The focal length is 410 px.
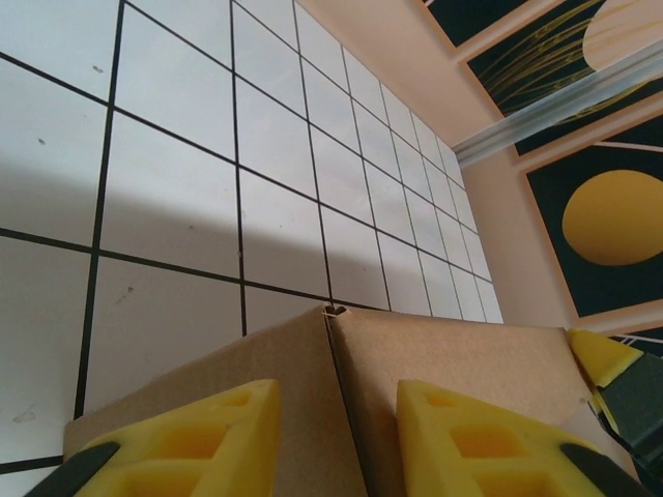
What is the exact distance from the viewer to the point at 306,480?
9.3cm

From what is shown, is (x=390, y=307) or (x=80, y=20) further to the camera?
(x=390, y=307)

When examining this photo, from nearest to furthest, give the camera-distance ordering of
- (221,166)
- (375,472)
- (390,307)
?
(375,472)
(221,166)
(390,307)

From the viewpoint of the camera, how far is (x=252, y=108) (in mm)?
372

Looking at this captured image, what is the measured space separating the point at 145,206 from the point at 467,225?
642mm

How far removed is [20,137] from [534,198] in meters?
0.84

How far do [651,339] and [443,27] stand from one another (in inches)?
23.66

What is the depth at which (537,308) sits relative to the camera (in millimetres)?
772

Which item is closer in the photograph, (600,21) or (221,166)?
(221,166)

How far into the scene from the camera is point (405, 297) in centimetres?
47.8

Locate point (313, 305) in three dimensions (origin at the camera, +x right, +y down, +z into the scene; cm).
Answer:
(-1.4, 4.6, 34.4)

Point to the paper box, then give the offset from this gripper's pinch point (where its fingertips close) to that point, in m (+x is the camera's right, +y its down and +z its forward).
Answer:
[342, 362], offset (0.002, -0.008, 0.003)

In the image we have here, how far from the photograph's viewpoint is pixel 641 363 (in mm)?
249

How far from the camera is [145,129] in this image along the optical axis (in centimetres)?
27.1

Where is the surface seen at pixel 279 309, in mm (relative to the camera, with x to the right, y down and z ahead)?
(-38, 44, 312)

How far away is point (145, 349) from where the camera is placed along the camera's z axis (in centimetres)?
22.2

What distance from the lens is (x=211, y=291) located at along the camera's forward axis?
0.27 meters

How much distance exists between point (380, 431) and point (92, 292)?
0.599ft
